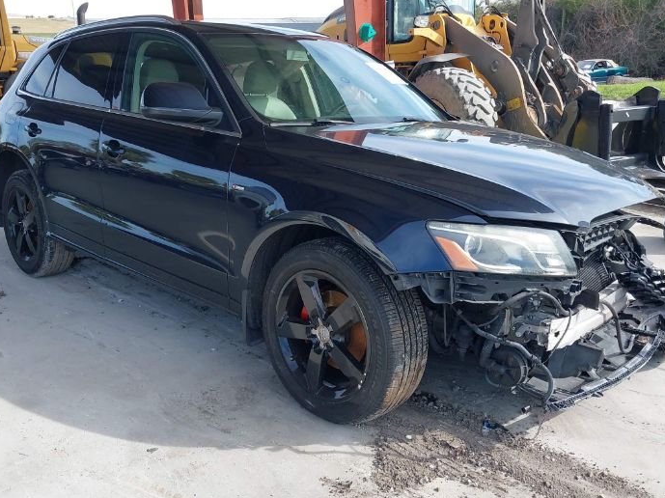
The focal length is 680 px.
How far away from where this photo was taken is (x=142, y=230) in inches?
157

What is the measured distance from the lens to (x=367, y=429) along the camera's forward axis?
10.5 ft

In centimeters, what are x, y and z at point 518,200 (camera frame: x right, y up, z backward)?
(76, 20, -282)

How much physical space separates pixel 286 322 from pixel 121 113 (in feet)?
5.83

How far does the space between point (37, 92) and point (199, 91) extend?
1.98 meters

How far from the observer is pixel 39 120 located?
4.76 m

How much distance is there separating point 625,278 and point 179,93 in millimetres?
2555

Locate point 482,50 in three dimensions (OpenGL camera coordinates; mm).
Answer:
(1749, 2322, -8057)

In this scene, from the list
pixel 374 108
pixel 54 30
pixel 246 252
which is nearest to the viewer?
pixel 246 252

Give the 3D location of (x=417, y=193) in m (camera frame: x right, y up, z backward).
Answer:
(0.35, 0.23, -2.84)

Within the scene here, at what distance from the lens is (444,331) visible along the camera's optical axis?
3.01 metres

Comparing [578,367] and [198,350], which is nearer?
[578,367]

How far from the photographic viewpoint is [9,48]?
45.0 feet

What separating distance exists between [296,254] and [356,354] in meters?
0.54

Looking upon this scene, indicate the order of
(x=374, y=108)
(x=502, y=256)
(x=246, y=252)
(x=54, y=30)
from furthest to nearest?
(x=54, y=30)
(x=374, y=108)
(x=246, y=252)
(x=502, y=256)

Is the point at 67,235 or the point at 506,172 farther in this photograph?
the point at 67,235

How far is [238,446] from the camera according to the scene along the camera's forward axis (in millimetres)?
3058

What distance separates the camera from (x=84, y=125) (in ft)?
14.1

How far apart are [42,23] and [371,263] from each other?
2884 inches

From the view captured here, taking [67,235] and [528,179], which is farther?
[67,235]

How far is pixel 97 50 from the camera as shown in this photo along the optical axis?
4.42m

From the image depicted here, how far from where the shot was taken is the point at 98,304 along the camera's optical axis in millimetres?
4791

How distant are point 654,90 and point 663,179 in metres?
0.99
